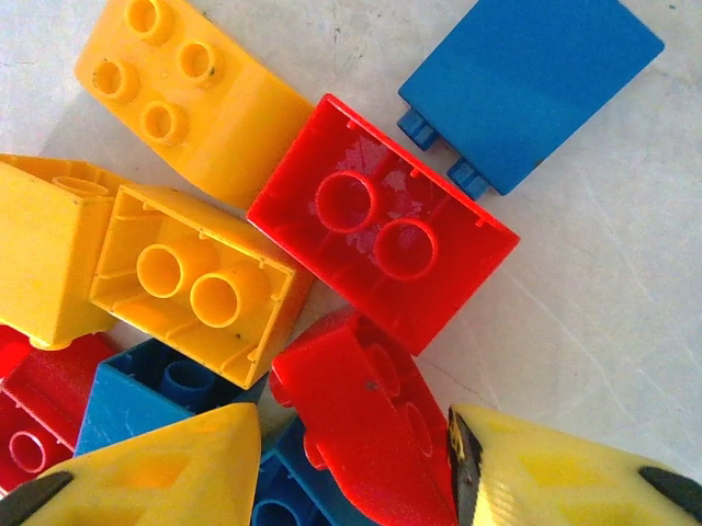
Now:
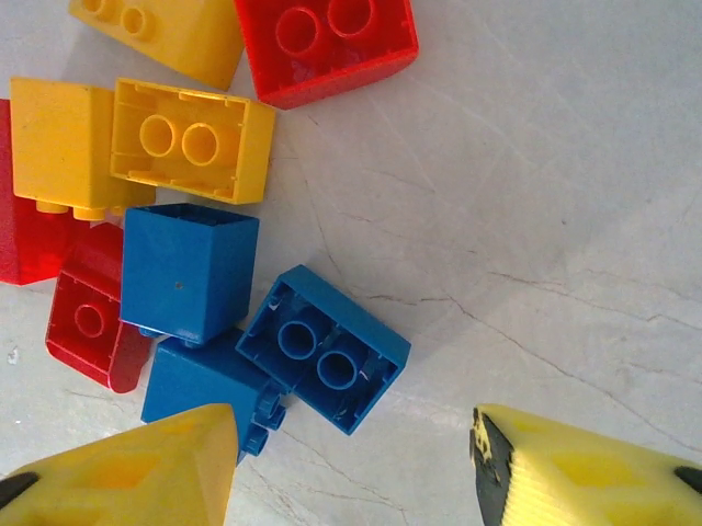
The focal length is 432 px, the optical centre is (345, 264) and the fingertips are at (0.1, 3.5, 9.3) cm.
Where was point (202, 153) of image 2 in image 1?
[215, 312]
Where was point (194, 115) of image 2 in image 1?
[215, 261]
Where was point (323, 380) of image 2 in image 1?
out of view
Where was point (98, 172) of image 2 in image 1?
[72, 302]
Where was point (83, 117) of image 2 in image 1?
[65, 236]
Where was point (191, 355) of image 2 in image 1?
out of view
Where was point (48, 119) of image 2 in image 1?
[17, 224]
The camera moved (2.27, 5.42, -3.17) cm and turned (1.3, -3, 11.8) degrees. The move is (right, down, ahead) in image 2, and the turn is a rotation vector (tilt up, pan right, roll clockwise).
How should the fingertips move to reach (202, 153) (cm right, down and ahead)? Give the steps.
Same point in image 1: (215, 312)
Lens distortion: small
Corrected for the turn = (215, 312) rotated by (-1.3, 3, -11.8) degrees = (252, 344)
Disparity in y = 344 - 153 = 191 px
Pixels from centre = 344 - 264 = 80 px
Depth = (focal length × move down - pixels from centre × move ahead) / disparity = (432 × 5.42 - 80 × (-3.17)) / 191 = (2341.44 - (-253.6)) / 191 = 2595.04 / 191 = 13.6 cm
Right of the camera = (x - centre x) × depth / focal length = (202 - 345) × 13.6 / 432 = -4.5 cm
Down from the camera = (y - centre y) × depth / focal length = (153 - 264) × 13.6 / 432 = -3.5 cm
From the fingertips = (right, down, depth) - fingertips = (-4.5, -3.5, 13.6) - (0.1, 3.5, 9.3) = (-4.6, -7.0, 4.3) cm
Would the fingertips close on that exact spot? no
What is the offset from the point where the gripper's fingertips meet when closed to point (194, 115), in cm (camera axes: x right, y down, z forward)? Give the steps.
Same point in image 1: (215, 261)
Lens distortion: small
Corrected for the turn = (215, 261) rotated by (-1.3, 3, -11.8) degrees = (242, 295)
Disparity in y = 295 - 115 = 180 px
Pixels from centre = 295 - 264 = 31 px
Depth = (focal length × move down - pixels from centre × move ahead) / disparity = (432 × 5.42 - 31 × (-3.17)) / 180 = (2341.44 - (-98.27)) / 180 = 2439.71 / 180 = 13.6 cm
Right of the camera = (x - centre x) × depth / focal length = (194 - 345) × 13.6 / 432 = -4.8 cm
Down from the camera = (y - centre y) × depth / focal length = (115 - 264) × 13.6 / 432 = -4.7 cm
From the fingertips = (right, down, depth) - fingertips = (-4.8, -4.7, 13.6) - (0.1, 3.5, 9.3) = (-4.9, -8.2, 4.3) cm
Would the fingertips close on that exact spot? no
